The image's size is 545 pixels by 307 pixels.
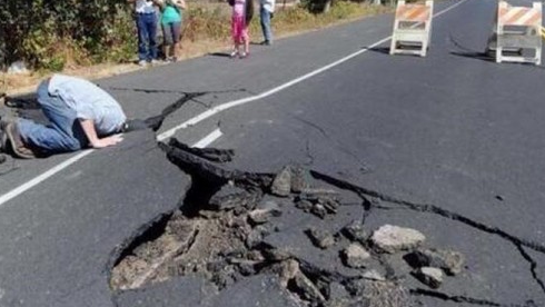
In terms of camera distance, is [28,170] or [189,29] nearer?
[28,170]

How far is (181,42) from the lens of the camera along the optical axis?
49.1 feet

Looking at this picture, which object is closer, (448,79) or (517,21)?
(448,79)

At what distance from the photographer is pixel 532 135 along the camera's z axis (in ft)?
20.8

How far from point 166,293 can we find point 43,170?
8.29 ft

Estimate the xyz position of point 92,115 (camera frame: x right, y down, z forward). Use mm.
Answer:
(-1631, -349, 5615)

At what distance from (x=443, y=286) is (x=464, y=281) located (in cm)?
14

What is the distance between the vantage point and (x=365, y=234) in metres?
3.80

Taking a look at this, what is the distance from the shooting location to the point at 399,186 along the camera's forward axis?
4.70 meters

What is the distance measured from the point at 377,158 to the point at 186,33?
11.3 meters

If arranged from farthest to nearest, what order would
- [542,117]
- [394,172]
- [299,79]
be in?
[299,79]
[542,117]
[394,172]

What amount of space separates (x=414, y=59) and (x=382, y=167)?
7.79 metres

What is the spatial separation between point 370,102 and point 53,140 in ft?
13.2

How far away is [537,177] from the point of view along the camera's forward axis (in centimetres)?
498

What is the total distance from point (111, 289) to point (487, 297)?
1.99m

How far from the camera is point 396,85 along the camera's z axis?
9293 millimetres

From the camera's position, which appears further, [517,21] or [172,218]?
[517,21]

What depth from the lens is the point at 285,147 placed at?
226 inches

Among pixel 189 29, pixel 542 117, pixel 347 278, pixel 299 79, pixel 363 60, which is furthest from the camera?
pixel 189 29

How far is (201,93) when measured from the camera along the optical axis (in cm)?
836

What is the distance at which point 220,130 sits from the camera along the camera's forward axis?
20.9 ft

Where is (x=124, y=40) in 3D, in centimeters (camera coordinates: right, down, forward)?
(-309, -236, 1287)

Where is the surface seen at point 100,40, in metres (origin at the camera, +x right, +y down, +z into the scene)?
(-3.44, -2.27, 12.40)
